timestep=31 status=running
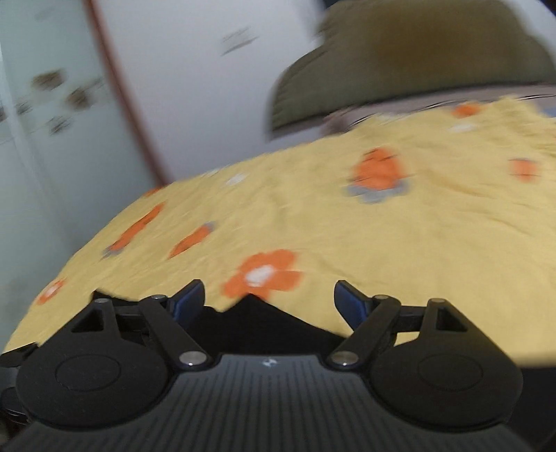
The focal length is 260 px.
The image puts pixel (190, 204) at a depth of 23.3 inches.
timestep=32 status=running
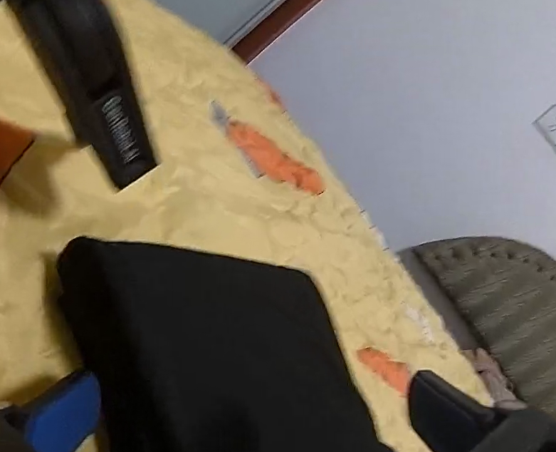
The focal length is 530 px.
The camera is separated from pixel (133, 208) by 10.4 inches.
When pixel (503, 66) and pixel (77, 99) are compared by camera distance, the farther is pixel (503, 66).
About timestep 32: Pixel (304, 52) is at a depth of 60.1 inches.
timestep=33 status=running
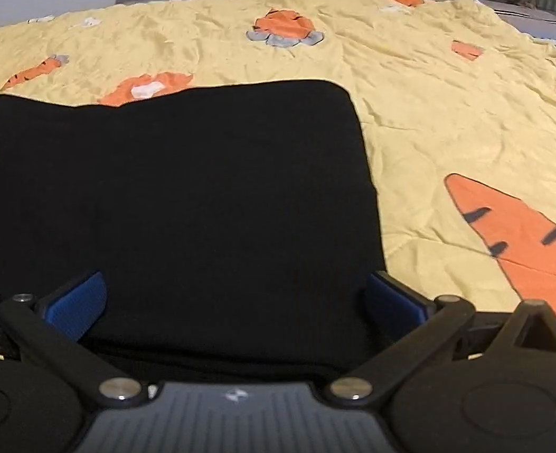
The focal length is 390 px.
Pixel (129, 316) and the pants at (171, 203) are 2.9 inches apart.
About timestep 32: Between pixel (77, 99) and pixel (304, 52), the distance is 58.2 inches.
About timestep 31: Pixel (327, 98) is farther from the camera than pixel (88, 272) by 26.5 inches.
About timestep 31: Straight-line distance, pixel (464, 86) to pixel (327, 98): 30.8 inches.
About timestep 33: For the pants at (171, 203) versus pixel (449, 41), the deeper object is pixel (449, 41).
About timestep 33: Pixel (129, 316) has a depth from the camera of 4.9 inches.
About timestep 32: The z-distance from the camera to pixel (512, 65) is 53.1 inches.
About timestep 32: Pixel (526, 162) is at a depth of 53.1 inches.
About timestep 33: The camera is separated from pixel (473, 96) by 13.8 inches.
